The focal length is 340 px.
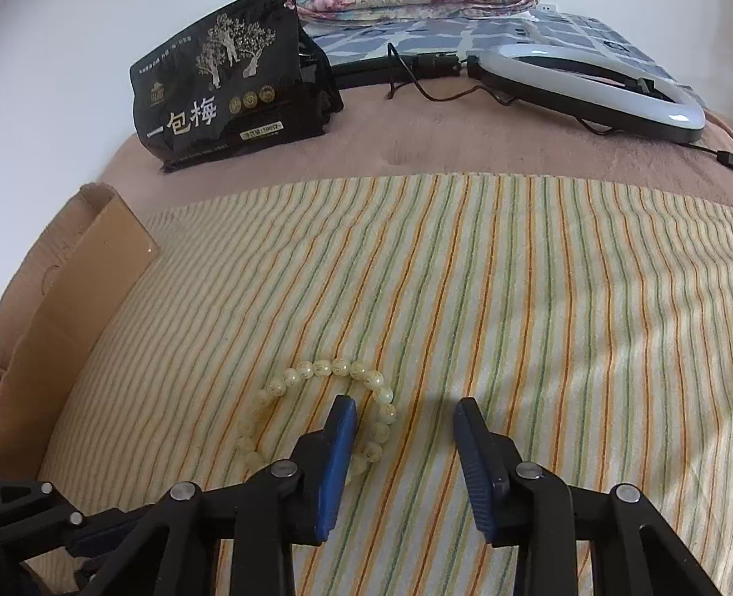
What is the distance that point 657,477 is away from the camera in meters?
0.076

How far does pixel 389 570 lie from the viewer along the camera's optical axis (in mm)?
88

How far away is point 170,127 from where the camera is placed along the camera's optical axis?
30.1 centimetres

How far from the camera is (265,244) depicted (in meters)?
0.200

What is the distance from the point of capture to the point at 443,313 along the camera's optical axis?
0.459ft

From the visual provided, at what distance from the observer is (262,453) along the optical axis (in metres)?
0.122

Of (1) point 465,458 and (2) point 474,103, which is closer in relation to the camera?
(1) point 465,458

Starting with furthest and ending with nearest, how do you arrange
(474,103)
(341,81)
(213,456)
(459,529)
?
(341,81) > (474,103) > (213,456) > (459,529)

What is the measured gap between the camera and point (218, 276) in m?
0.194

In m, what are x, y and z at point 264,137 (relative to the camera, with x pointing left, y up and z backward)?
(0.099, 0.151, -0.289)

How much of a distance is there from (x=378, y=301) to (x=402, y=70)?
307 millimetres

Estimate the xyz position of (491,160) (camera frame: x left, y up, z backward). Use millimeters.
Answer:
(-81, 93, -204)

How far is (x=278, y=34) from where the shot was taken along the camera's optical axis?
22.2 cm

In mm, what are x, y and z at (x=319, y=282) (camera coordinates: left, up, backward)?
(23, 8, -168)

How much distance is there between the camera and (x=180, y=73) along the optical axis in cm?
26.1

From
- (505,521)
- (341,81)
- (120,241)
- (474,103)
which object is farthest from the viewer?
(341,81)

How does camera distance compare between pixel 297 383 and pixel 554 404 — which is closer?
pixel 554 404

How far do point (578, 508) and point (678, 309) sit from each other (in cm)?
11.2

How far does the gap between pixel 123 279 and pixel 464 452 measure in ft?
0.826

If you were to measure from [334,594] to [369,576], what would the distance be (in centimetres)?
1.6

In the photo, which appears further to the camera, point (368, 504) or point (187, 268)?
point (187, 268)

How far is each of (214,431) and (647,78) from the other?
1.625 feet

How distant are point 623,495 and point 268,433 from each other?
0.411ft
